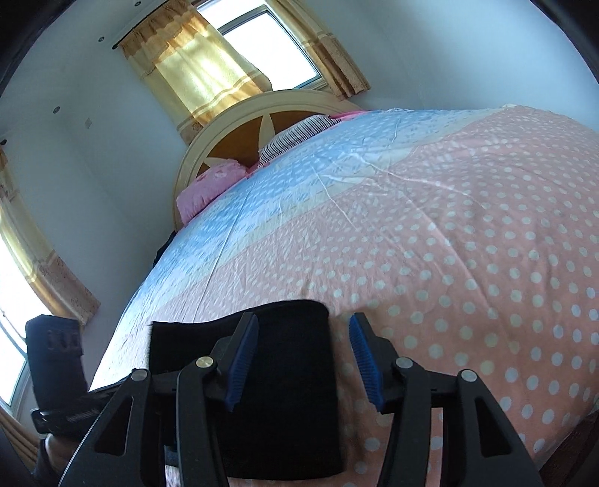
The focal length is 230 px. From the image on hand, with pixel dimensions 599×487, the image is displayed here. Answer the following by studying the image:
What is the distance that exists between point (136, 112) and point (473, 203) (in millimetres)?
2421

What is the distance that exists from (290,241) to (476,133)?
39.9cm

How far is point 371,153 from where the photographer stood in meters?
0.50

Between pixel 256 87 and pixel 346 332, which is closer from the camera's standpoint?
pixel 346 332

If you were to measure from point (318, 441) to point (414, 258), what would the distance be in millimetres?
167

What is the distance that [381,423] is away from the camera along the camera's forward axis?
11.0 centimetres

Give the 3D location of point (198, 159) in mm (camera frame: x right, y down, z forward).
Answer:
(-879, -834, 1677)

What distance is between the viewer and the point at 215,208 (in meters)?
1.21

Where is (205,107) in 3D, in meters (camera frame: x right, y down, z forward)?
(-0.799, -1.238, 1.481)

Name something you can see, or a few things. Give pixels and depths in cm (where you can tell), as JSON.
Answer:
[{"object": "pants", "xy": [285, 393], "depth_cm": 15.4}, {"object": "bed", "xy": [467, 244], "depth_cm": 16.0}, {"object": "cream headboard", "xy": [232, 124], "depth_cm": 155.7}, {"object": "curtained window", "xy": [247, 53]}]

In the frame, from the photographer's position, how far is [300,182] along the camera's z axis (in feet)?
2.04

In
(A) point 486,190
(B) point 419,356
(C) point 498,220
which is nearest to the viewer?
(B) point 419,356

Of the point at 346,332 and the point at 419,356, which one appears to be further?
the point at 346,332

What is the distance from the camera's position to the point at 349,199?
1.223ft

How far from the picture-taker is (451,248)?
16.9 cm

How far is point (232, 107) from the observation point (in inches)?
58.39

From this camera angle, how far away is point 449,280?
15.2cm

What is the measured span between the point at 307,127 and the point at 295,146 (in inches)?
7.37
